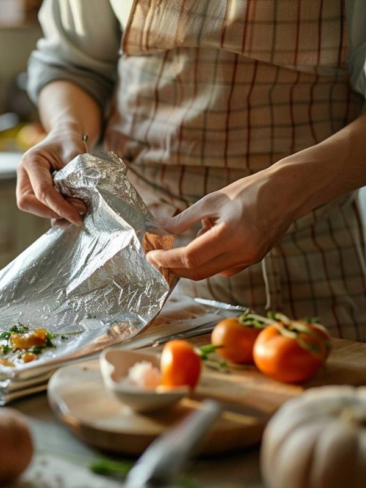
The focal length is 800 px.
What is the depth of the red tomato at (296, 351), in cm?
81.0
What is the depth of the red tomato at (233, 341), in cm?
86.9
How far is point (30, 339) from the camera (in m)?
0.954
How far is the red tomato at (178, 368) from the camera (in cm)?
76.5
